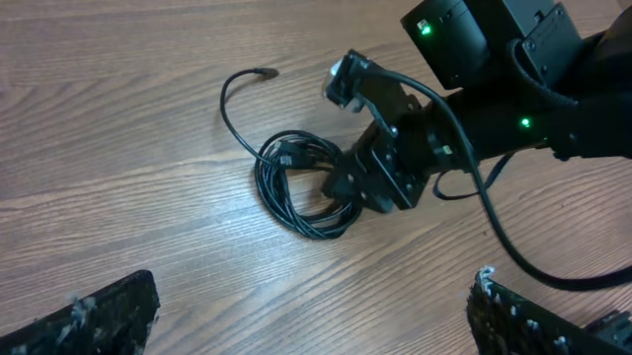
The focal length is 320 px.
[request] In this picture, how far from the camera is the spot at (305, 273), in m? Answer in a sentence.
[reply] Relative to the camera, the spot at (305, 273) sits at a depth of 0.377 meters.
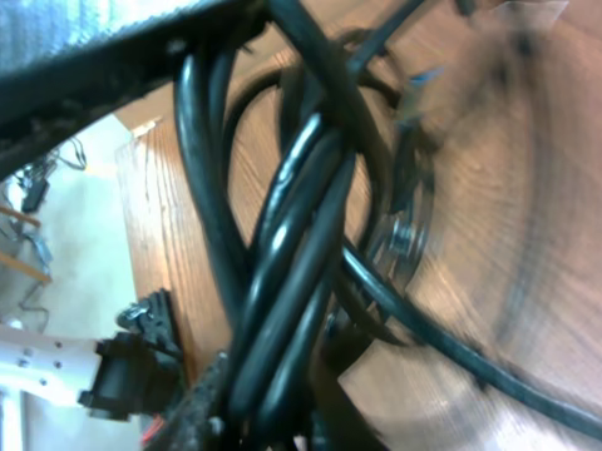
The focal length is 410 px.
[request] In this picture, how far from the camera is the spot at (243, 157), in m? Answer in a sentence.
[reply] Relative to the camera, the spot at (243, 157) sits at a depth of 0.725 meters.
